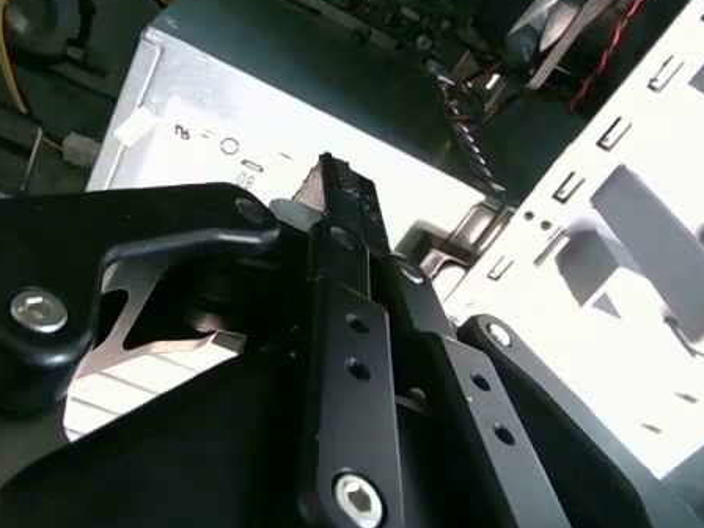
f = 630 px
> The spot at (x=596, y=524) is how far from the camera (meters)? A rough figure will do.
0.10 m
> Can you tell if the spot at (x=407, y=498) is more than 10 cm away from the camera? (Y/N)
N
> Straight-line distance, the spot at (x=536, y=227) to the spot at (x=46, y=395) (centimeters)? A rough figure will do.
18 cm
